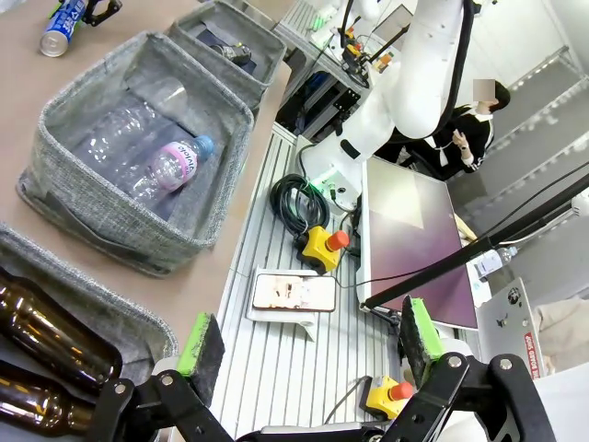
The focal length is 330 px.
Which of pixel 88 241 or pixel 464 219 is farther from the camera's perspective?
pixel 464 219

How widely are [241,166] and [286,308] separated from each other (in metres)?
0.275

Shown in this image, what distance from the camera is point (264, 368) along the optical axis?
55.1 centimetres

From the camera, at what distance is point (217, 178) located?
1.501ft

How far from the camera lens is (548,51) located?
2.258 meters

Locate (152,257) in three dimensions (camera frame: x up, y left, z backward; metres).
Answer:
(-0.033, 0.149, -0.324)

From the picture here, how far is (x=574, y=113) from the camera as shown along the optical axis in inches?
79.94

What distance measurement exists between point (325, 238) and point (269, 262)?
0.138m

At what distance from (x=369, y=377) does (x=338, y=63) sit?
155.4cm

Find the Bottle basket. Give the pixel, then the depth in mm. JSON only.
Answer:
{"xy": [139, 332], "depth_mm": 290}

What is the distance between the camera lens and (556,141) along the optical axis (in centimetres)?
217.0

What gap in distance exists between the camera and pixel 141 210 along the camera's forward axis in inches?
10.84

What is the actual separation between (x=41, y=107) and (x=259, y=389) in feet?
1.825

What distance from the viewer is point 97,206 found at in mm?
270

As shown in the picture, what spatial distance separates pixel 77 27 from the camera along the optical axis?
0.436 m

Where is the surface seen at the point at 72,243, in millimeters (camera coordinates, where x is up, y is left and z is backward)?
(-19, 245, -308)

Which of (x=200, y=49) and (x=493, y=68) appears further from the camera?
(x=493, y=68)

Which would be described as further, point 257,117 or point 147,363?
point 257,117
